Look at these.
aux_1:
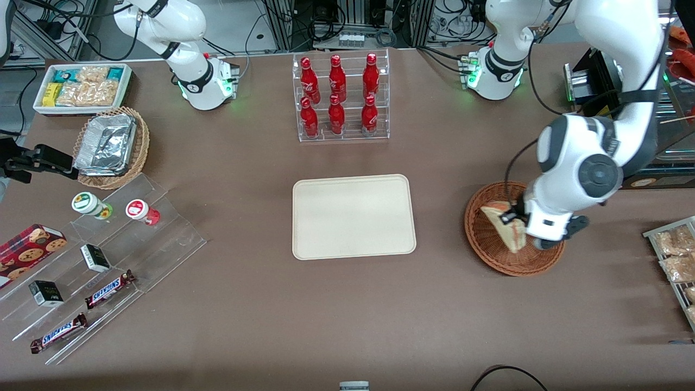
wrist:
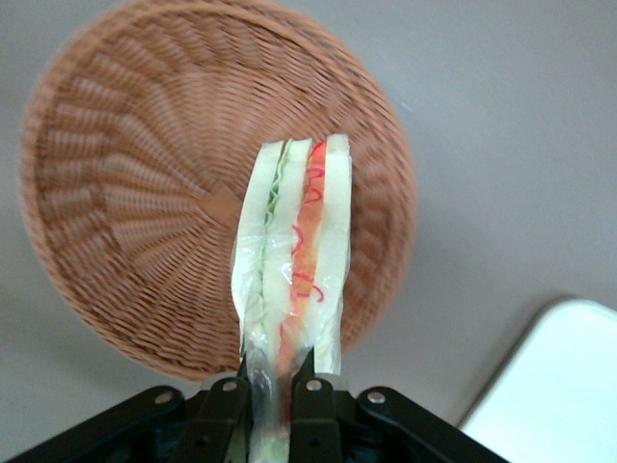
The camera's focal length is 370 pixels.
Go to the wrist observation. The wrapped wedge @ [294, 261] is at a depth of 15.6 cm.
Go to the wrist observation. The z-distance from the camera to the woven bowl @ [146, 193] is 31.6 cm.
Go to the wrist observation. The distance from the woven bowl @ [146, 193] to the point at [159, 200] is 1.3 cm.
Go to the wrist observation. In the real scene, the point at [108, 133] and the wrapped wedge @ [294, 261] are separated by 23.4 cm, point to point.
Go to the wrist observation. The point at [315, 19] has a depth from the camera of 28.1 cm.
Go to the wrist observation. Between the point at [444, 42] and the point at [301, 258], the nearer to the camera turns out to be the point at [301, 258].
